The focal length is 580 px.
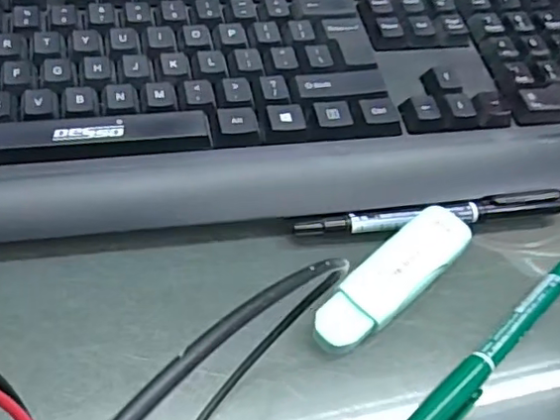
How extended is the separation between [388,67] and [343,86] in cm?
3.6

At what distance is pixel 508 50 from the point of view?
0.34m

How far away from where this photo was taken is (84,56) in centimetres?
28.0

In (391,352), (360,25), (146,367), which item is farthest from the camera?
(360,25)

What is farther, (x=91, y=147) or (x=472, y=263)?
(x=472, y=263)

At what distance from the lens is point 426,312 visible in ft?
0.89

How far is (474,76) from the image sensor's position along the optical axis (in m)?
0.33

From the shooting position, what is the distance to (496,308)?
0.28m

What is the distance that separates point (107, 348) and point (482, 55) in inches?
10.12

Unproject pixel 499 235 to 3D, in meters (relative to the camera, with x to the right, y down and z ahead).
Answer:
(0.108, 0.013, 0.309)

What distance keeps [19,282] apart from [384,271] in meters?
0.16

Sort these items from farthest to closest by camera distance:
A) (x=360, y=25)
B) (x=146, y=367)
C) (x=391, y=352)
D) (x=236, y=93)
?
(x=360, y=25) → (x=236, y=93) → (x=391, y=352) → (x=146, y=367)

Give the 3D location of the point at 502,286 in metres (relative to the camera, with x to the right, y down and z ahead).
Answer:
(0.100, 0.036, 0.284)

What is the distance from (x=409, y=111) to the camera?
1.011 feet

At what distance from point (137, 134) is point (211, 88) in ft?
0.15

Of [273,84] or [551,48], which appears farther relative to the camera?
[551,48]

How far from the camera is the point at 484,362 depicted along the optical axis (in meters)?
0.25

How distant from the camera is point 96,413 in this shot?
8.26 inches

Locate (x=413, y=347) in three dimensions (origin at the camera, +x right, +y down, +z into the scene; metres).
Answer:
(0.056, 0.059, 0.258)

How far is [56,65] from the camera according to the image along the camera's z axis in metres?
0.27

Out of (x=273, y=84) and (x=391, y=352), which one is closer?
(x=391, y=352)

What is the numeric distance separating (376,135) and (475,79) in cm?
7.2

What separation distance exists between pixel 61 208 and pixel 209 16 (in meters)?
0.13
